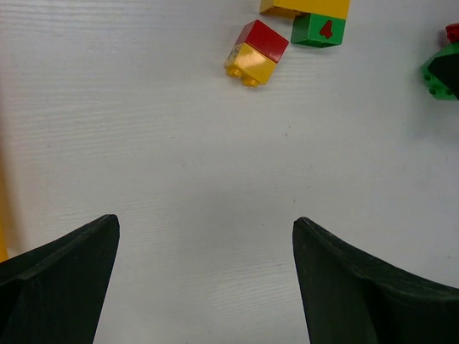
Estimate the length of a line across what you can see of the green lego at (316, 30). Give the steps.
Actual span ≈ 4.1 cm
Opposite edges: (293, 27), (343, 34)
Span in pixels = √((343 − 293)² + (34 − 27)²) = 50 px
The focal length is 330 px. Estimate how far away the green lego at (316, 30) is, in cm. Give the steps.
Distance = focal length × actual span ÷ span in pixels = 330 × 4.1 ÷ 50 = 27.1 cm
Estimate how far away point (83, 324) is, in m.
0.11
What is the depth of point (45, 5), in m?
0.24
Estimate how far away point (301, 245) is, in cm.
13.2
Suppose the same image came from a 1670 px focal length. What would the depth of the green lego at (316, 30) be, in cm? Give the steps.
Distance = focal length × actual span ÷ span in pixels = 1670 × 4.1 ÷ 50 = 136.9 cm
